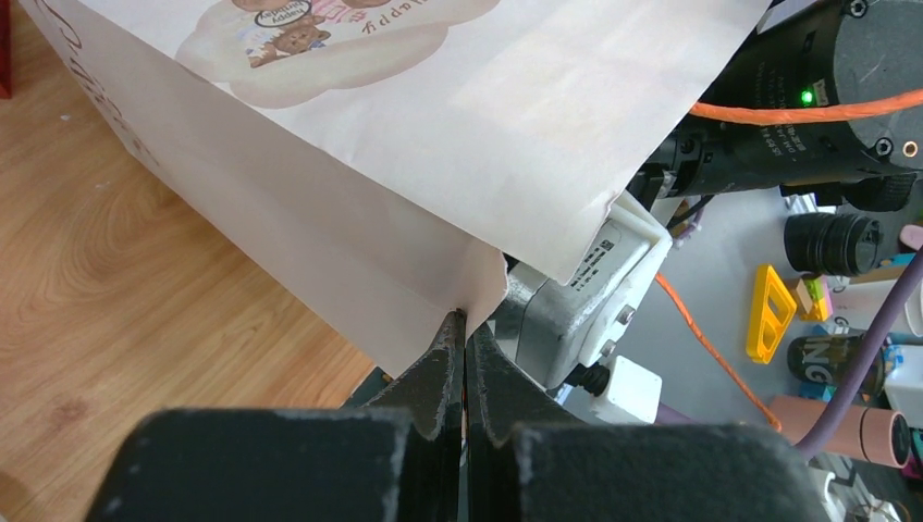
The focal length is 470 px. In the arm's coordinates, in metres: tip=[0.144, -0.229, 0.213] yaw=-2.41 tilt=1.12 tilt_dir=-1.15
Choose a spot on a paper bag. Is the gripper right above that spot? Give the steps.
Paper bag: pixel (395, 138)
Spot straight below the gripper: (308, 324)
Gap right in the picture: about -0.033 m (measured parallel to the ground, though from here the point appears right of the landing spot)
Gap up in the picture: about 0.047 m
Picture right, in the arm's axes = (cos(yaw), sin(yaw)) = (cos(-2.41), sin(-2.41)) = (-0.744, -0.668)
Picture up, in the arm's axes = (-sin(yaw), cos(yaw)) = (0.668, -0.744)
Move = gap right * picture right + gap up * picture up = -0.033 * (-0.744, -0.668) + 0.047 * (0.668, -0.744) = (0.056, -0.013) m
Target = tip + move = (0.144, -0.229) + (0.056, -0.013) = (0.200, -0.242) m
Length of the move = sqrt(0.056^2 + (-0.013)^2) = 0.057 m
Lined up (within 0.02 m)? 0.057 >= 0.02, so no
